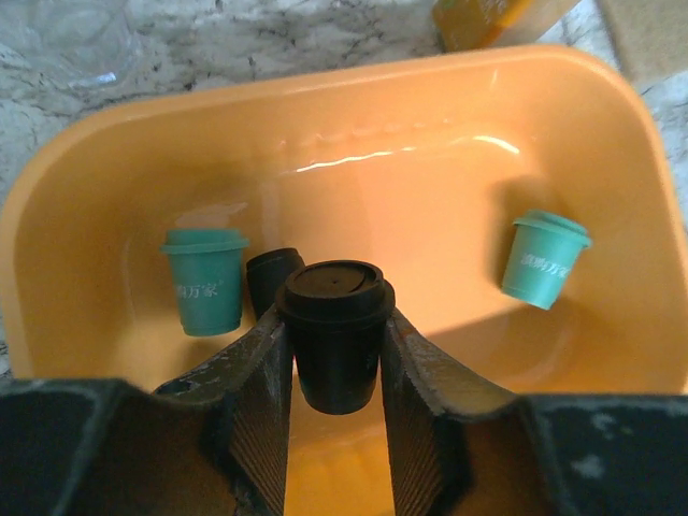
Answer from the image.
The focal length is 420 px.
lens-to-basket floor near (430, 204) distance - 0.21m
real distance the black coffee capsule near (335, 331) to the basket floor near (430, 204) - 0.12m
the black coffee capsule near (335, 331) distance from viewpoint - 0.11m
more distant: the spot at (142, 474) or the spot at (574, 61) - the spot at (574, 61)
the spot at (295, 142) depth (from camera) - 0.18m
spatial distance the spot at (587, 137) to the spot at (574, 61) - 0.04m
